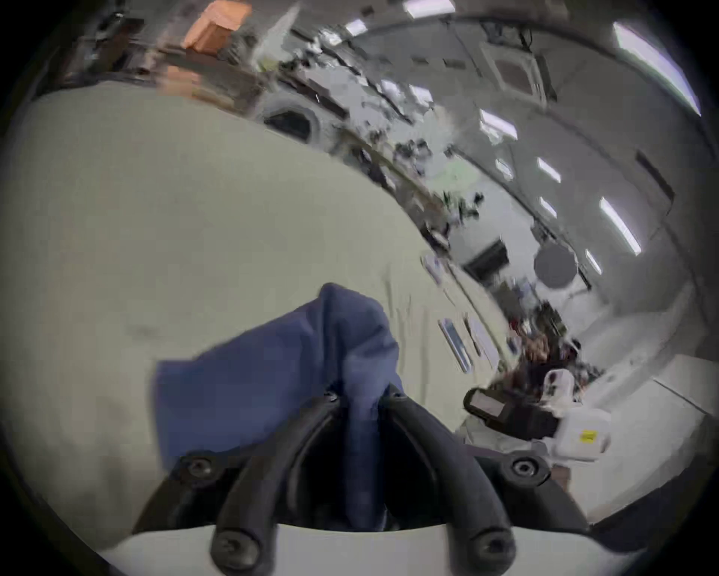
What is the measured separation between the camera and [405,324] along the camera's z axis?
39.7cm

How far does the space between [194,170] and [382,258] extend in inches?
17.47

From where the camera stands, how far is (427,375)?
0.348 m

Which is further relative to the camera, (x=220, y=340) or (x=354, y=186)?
(x=354, y=186)

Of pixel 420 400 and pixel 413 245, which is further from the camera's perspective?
pixel 413 245

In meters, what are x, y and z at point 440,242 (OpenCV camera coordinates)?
(1.541, -0.887, 3.853)

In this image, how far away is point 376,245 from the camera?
54.0cm

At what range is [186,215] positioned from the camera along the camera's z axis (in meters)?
0.203

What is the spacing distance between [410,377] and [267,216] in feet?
1.147

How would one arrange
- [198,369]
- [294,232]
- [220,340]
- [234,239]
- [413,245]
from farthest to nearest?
[413,245]
[294,232]
[234,239]
[220,340]
[198,369]

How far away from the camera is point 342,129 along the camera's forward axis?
1.240m

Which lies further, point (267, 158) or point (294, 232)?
point (267, 158)

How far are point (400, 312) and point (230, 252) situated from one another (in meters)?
0.312

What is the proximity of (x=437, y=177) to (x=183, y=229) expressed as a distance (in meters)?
5.898

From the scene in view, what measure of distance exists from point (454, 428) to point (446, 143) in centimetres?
770.9

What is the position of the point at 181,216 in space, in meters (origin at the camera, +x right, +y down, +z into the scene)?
(-0.224, -0.090, 0.196)

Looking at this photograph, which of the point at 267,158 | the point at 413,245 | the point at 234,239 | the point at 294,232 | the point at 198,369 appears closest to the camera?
the point at 198,369

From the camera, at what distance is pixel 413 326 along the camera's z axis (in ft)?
1.357

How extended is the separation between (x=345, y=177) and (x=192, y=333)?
0.835 metres

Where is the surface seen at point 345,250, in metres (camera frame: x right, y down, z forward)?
(-0.028, -0.076, 0.419)

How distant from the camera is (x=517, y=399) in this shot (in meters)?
0.176

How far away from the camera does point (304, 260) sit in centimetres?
31.6

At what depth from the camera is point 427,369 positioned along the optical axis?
14.07 inches
